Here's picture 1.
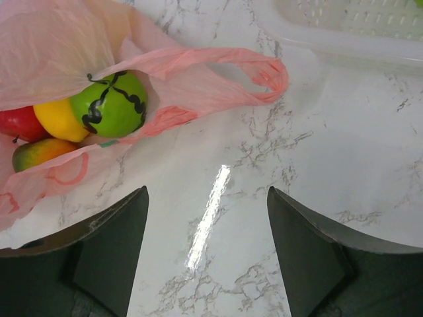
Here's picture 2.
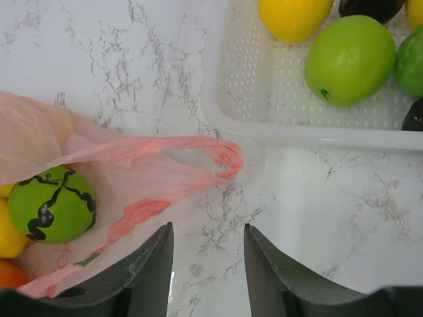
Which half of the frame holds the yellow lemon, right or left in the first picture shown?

left

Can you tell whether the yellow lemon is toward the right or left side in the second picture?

right

